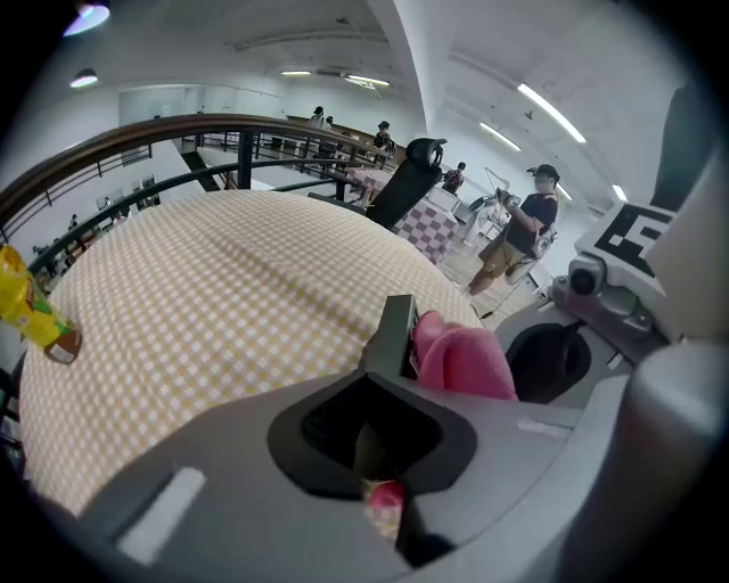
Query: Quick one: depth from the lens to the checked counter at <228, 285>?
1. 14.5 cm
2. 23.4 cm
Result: 2.
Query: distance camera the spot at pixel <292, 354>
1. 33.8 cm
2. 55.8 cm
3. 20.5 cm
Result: 3.
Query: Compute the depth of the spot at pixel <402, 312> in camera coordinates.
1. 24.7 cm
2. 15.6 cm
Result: 2.
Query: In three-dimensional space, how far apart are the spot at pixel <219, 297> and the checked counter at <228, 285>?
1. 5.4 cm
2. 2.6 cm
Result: 2.
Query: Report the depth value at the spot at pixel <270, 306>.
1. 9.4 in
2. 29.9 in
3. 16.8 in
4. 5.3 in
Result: 1.
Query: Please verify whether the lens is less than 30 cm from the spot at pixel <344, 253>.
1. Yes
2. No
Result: 2.
